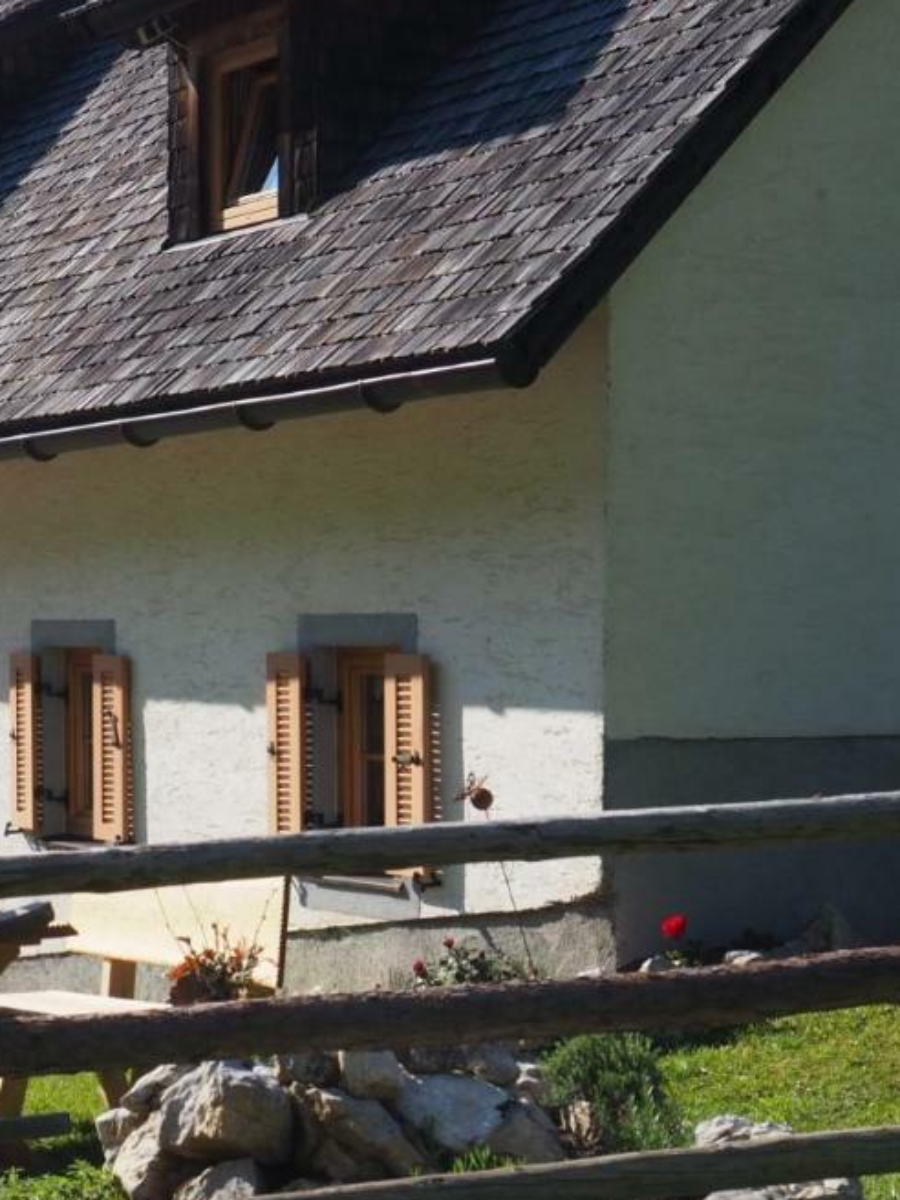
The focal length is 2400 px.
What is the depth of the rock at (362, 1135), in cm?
580.9
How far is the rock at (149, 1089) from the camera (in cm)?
630.5
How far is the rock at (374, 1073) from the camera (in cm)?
598.0
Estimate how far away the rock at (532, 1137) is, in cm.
604.3
